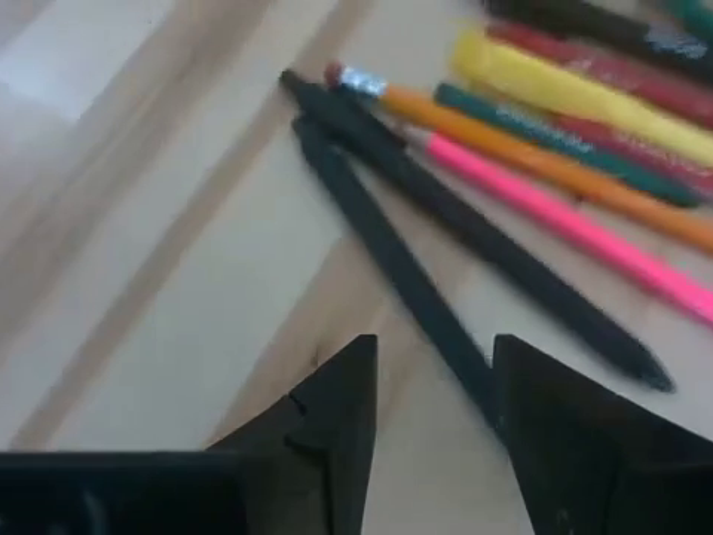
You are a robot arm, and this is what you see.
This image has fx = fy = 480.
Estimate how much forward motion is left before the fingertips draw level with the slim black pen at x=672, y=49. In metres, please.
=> 0.076 m in the pointing direction.
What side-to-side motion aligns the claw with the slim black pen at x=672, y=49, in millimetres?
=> From here, 81 mm to the right.
